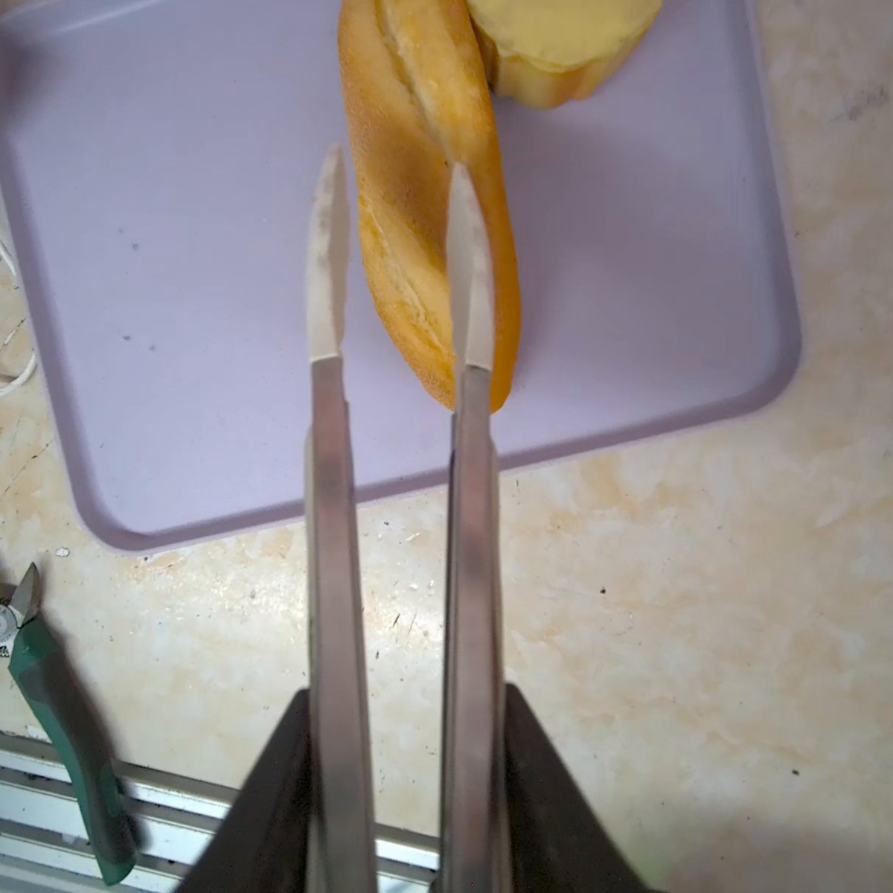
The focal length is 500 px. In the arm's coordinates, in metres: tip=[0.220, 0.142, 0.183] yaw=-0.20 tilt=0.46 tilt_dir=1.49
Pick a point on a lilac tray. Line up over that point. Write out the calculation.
Lilac tray: pixel (164, 125)
Spot straight below the gripper: (394, 723)
Error right in the picture ≈ -0.130 m
Error up in the picture ≈ 0.202 m
Picture right, in the arm's axes = (cos(yaw), sin(yaw)) = (cos(-0.20), sin(-0.20)) = (0.980, -0.199)
Picture up, in the arm's axes = (-sin(yaw), cos(yaw)) = (0.199, 0.980)
Move = error right × picture right + error up × picture up = -0.130 × (0.980, -0.199) + 0.202 × (0.199, 0.980) = (-0.087, 0.224) m
Target = tip + move = (0.220, 0.142) + (-0.087, 0.224) = (0.133, 0.366) m
Length of the move = √((-0.087)² + 0.224²) = 0.240 m
Lined up to begin with (within 0.02 m)? 0.240 ≥ 0.02, so no
